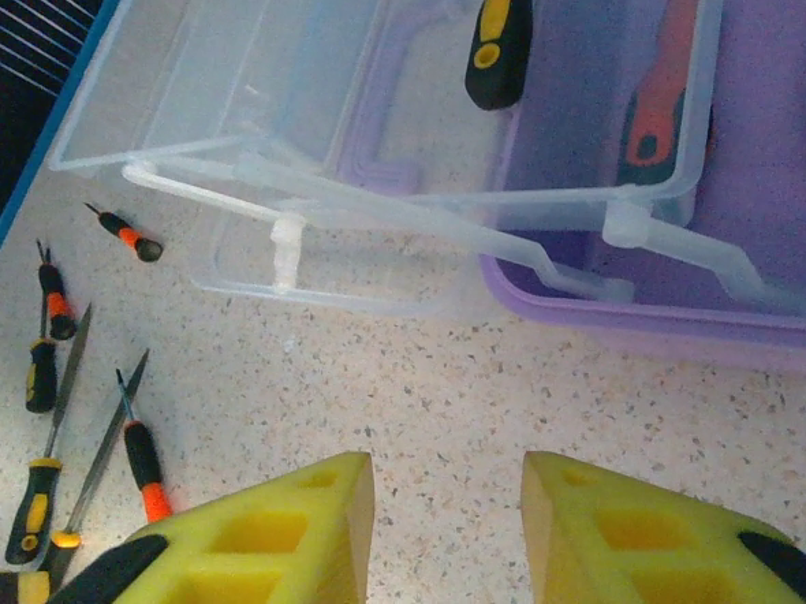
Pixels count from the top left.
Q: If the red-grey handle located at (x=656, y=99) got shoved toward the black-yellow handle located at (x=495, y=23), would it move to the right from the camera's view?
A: no
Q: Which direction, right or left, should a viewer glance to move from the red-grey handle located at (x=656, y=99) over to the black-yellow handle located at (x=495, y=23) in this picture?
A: left
